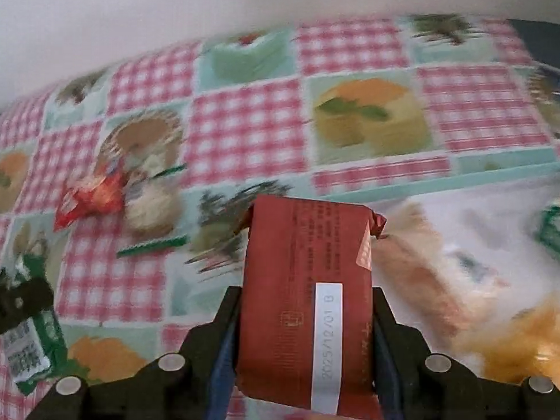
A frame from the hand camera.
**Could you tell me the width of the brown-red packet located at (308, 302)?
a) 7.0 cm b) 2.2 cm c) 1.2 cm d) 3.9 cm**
d

